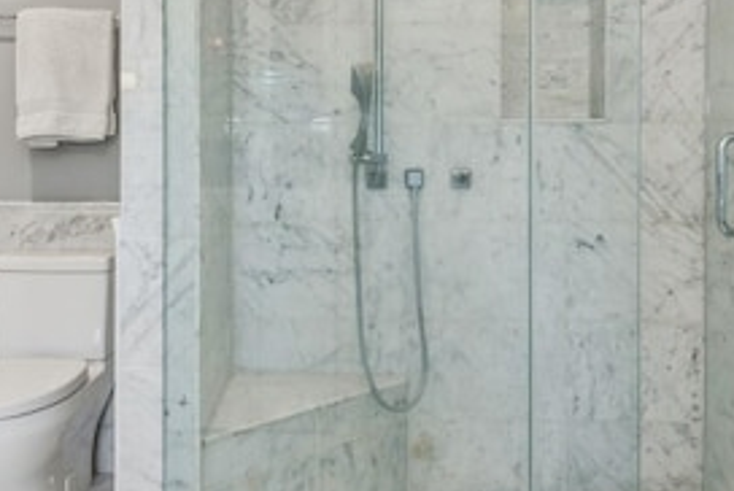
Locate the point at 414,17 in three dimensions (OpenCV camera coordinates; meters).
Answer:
(0.09, -0.45, 1.61)

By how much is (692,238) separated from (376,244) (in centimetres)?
137

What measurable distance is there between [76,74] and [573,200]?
1908 millimetres

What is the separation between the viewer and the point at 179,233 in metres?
1.89

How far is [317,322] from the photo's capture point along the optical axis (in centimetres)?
174

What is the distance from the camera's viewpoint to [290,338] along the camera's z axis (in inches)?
70.4

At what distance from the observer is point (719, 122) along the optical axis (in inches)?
90.3

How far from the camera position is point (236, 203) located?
6.04 ft

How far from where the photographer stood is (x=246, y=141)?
1.81 meters

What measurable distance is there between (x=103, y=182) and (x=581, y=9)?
196cm

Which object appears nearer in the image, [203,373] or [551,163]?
[551,163]

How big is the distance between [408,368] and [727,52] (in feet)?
4.38

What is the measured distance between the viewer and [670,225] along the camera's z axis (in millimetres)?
2610

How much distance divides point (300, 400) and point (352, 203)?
0.43 meters

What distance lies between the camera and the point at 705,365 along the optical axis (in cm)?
257

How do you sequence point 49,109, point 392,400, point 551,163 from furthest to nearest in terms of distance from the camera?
point 49,109 → point 392,400 → point 551,163

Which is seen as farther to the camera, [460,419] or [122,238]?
[122,238]

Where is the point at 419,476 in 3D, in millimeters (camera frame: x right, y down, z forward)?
(90, 422, 1573)

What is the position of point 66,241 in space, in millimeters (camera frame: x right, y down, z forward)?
(-1047, -16, 2786)

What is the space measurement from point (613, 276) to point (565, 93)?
297 mm

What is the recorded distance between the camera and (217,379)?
187cm

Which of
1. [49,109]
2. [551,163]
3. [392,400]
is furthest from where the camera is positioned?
[49,109]
